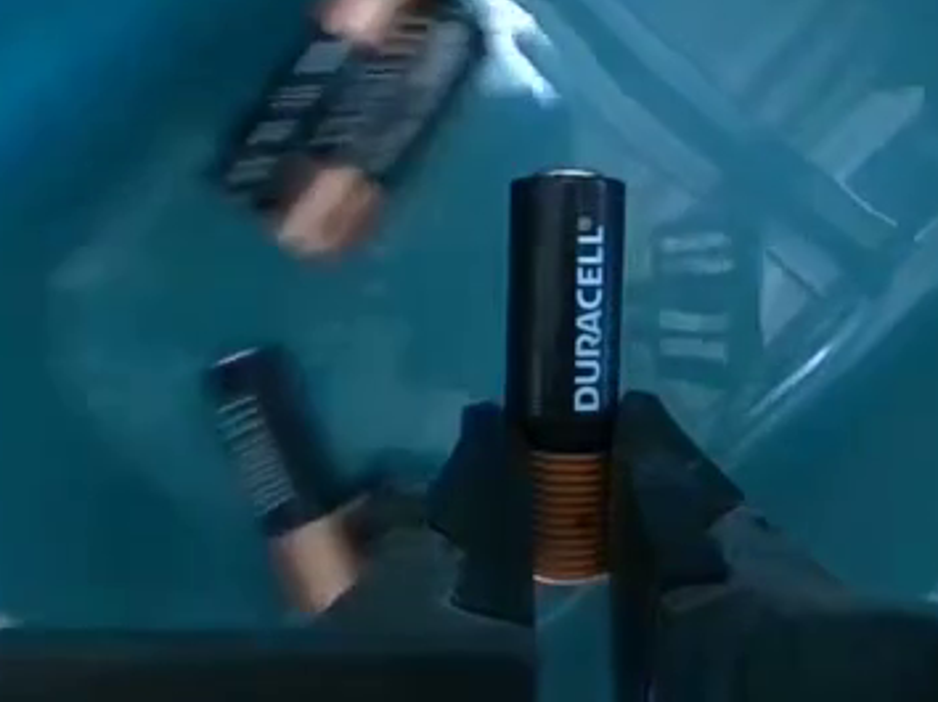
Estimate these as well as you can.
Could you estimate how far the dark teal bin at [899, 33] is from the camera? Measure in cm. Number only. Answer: 14.3
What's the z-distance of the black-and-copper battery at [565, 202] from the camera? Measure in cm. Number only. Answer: 9.7
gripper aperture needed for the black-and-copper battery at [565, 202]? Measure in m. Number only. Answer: 0.013
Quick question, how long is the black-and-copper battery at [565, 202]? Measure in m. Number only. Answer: 0.045
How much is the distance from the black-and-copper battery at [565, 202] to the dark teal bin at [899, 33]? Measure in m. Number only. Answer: 0.085
